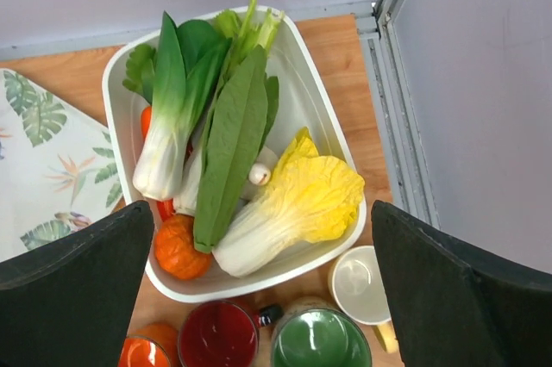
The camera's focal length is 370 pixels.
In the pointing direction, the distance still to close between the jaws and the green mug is 0.02 m.
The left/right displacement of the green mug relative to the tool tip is 0.06 m right.
